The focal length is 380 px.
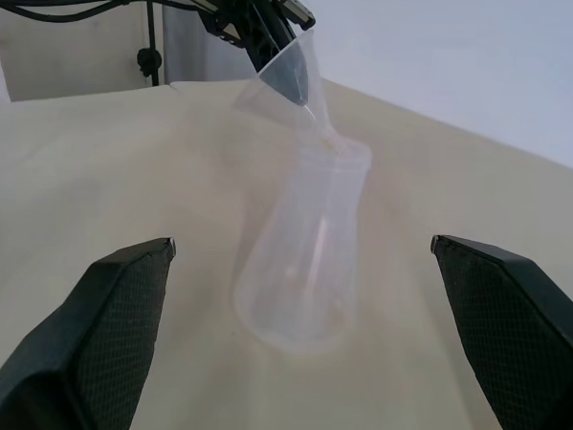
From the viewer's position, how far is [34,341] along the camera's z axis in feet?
0.19

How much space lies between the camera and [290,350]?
20.0cm

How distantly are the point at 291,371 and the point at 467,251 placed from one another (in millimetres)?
133

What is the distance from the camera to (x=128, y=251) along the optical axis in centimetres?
8.5

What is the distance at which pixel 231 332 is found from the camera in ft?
0.67

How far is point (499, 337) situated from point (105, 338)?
7.1cm

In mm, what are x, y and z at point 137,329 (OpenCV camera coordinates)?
(-30, 23, 75)

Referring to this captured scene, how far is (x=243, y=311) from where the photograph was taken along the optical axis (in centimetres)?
21.5

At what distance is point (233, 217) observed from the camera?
29.0cm

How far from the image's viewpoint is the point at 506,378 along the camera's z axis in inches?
2.69

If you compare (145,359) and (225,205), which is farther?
(225,205)

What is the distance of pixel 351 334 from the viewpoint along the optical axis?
0.21 metres

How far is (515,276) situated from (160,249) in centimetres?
7.7

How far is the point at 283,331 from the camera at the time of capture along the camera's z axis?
0.21 m

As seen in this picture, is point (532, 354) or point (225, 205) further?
point (225, 205)

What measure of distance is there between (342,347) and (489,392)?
5.29 inches

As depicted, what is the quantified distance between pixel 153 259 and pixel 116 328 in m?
0.02

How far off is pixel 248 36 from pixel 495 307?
8.51 inches

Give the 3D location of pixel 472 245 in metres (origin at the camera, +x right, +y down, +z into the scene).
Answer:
(0.044, 0.007, 0.088)

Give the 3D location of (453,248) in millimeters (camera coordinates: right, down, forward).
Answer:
(41, 8, 92)
